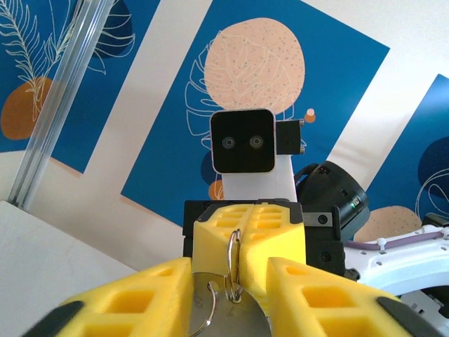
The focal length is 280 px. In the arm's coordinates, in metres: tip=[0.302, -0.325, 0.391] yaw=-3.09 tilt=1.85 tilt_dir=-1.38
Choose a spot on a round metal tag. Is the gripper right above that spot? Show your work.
Round metal tag: pixel (215, 316)
Where the gripper would land: (229, 270)
Gap right in the image ~ 0.005 m (measured in the arm's xy plane; from this camera angle, the point appears left of the landing spot)
Gap up in the image ~ 0.009 m (measured in the arm's xy plane; from this camera angle, the point appears below the landing spot)
Image right, in the arm's axes = (cos(yaw), sin(yaw)) = (cos(-3.09), sin(-3.09)) = (-0.999, -0.052)
Image up, in the arm's axes = (-sin(yaw), cos(yaw)) = (0.052, -0.999)
Move = gap right * image right + gap up * image up = 0.005 * (-0.999, -0.052) + 0.009 * (0.052, -0.999) = (-0.005, -0.009) m
New position = tip + move = (0.302, -0.325) + (-0.005, -0.009) = (0.297, -0.334) m
Distance to move = sqrt((-0.005)**2 + (-0.009)**2) = 0.010 m
Lined up (within 0.02 m)? 0.010 < 0.02, so yes
